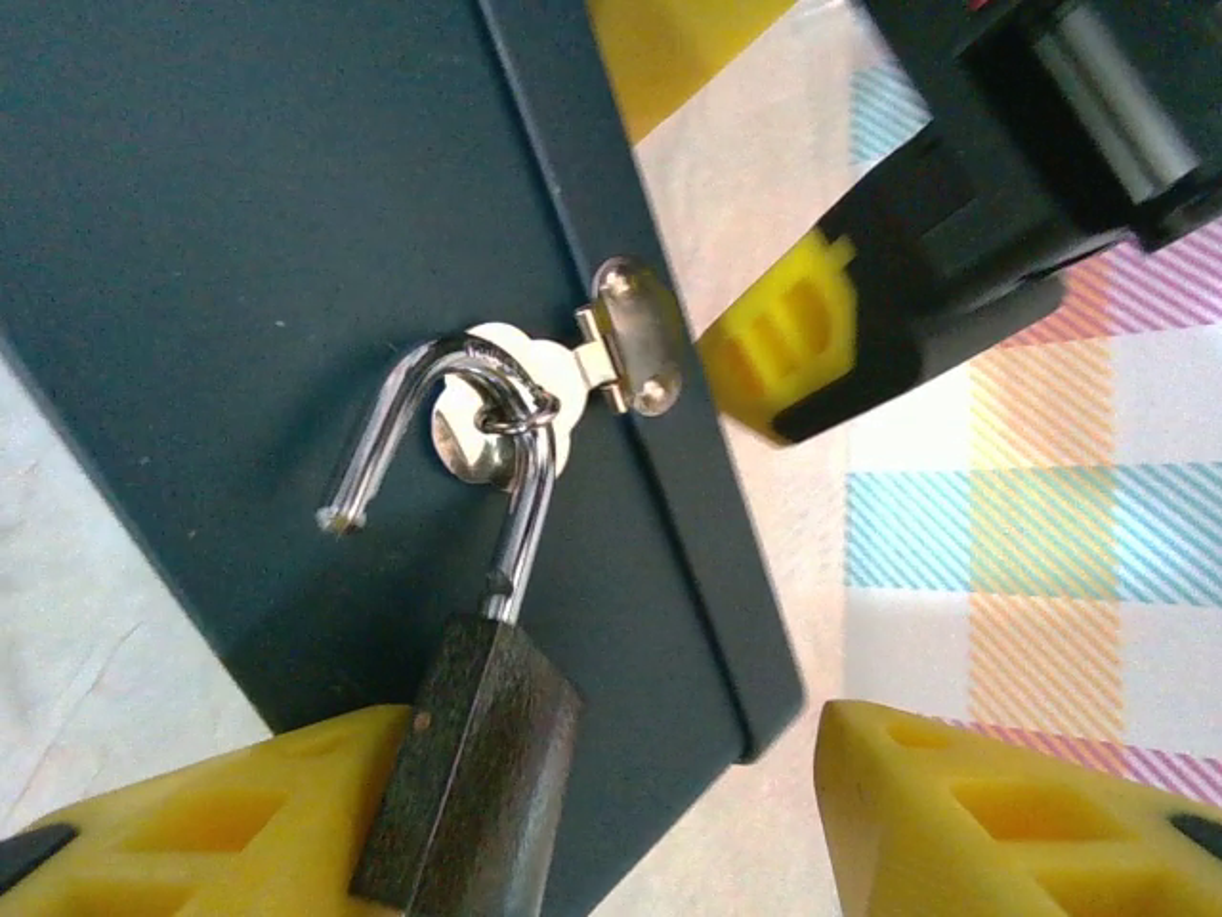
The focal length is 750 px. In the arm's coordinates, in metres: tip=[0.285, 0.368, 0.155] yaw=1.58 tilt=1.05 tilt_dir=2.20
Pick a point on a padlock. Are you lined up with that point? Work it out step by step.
Padlock: pixel (461, 841)
Where the gripper would land if it went straight down: (123, 640)
Error right in the picture ≈ -0.027 m (as if seen from straight overhead; perspective puts the point's pixel right of the landing spot)
Error up in the picture ≈ -0.002 m
Picture right, in the arm's axes = (cos(yaw), sin(yaw)) = (cos(1.58), sin(1.58)) = (-0.009, 1.000)
Picture up, in the arm's axes = (-sin(yaw), cos(yaw)) = (-1.000, -0.009)
Move = error right × picture right + error up × picture up = -0.027 × (-0.009, 1.000) + (-0.002) × (-1.000, -0.009) = (0.002, -0.027) m
New position = tip + move = (0.285, 0.368) + (0.002, -0.027) = (0.287, 0.341) m
Length of the move = √(0.002² + (-0.027)²) = 0.027 m
Lined up (within 0.02 m)? 0.027 ≥ 0.02, so no
